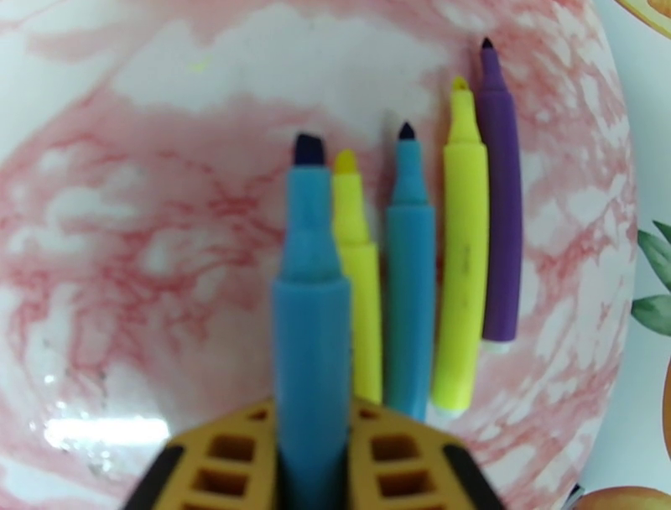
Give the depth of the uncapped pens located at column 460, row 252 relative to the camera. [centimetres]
roughly 10.5 centimetres
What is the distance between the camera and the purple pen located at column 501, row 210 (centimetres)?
roughly 10.9 centimetres
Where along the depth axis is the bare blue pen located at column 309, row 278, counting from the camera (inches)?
roughly 2.2 inches
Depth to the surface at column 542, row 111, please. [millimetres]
roughly 130 millimetres
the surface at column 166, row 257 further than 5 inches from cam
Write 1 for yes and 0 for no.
0
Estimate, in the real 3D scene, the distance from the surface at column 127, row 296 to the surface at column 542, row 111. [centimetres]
roughly 18.3 centimetres
